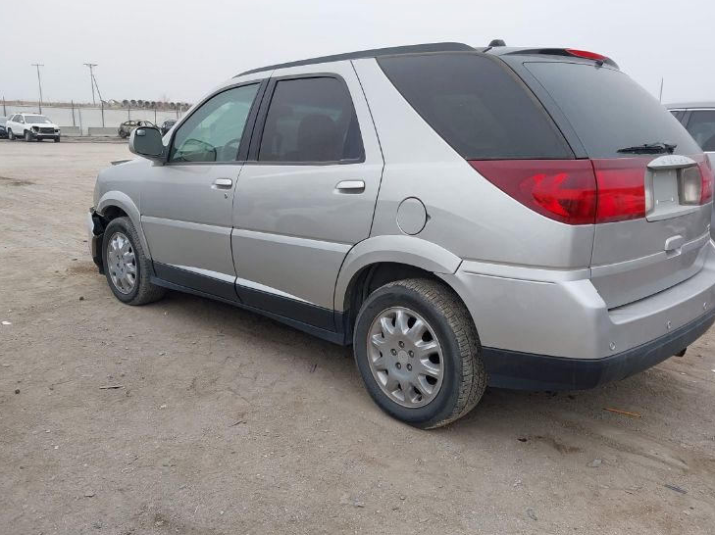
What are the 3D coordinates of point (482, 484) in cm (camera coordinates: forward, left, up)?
(277, -55, -95)

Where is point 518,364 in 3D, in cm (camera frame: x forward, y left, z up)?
(277, -71, -43)

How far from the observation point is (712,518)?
250cm

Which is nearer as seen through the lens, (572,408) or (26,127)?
(572,408)

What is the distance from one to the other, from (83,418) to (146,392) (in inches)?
15.5

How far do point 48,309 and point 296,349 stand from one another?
2217mm

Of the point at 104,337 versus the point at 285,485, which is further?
the point at 104,337

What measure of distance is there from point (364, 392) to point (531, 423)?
0.95m

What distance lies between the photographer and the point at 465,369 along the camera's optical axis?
9.55ft

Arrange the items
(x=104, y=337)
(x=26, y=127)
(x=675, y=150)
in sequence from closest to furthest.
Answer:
1. (x=675, y=150)
2. (x=104, y=337)
3. (x=26, y=127)

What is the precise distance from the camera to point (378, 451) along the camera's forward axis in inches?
120

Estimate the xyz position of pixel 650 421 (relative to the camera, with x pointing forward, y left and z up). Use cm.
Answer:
(333, -156, -82)

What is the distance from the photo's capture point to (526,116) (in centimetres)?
276

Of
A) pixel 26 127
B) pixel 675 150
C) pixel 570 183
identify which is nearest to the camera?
pixel 570 183

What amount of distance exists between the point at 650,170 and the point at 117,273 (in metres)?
4.17

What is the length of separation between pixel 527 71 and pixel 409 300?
1.19 m

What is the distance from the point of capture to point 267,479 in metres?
2.81

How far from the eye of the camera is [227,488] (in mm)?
2751

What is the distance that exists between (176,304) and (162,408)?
1.96 metres

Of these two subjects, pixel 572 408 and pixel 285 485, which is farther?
pixel 572 408

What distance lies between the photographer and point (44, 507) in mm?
2624

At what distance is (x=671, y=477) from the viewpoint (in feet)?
9.21

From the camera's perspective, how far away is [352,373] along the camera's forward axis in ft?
13.0
